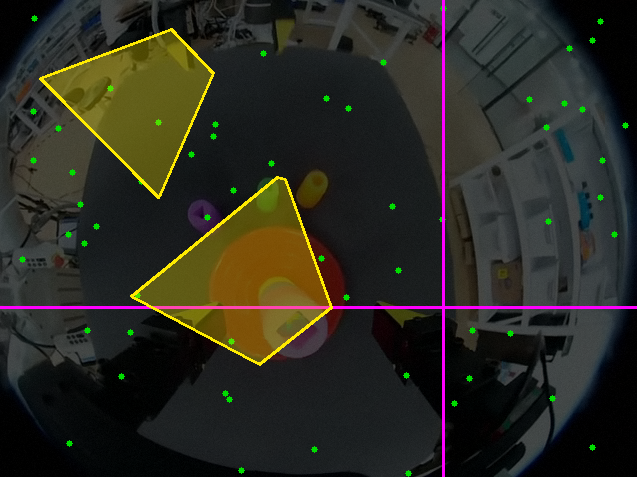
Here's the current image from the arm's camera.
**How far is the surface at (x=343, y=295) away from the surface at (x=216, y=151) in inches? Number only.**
10.8

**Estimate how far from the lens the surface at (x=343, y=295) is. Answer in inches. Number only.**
10.1

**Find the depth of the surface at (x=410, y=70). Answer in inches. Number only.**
62.2

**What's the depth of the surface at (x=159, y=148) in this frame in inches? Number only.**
10.4

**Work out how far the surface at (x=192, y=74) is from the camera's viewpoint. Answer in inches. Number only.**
11.7

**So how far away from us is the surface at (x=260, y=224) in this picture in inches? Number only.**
10.8

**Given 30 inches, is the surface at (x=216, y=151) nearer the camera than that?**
Yes.

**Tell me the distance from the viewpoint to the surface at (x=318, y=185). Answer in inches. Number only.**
9.9

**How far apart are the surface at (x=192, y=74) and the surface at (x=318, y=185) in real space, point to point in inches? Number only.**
14.9

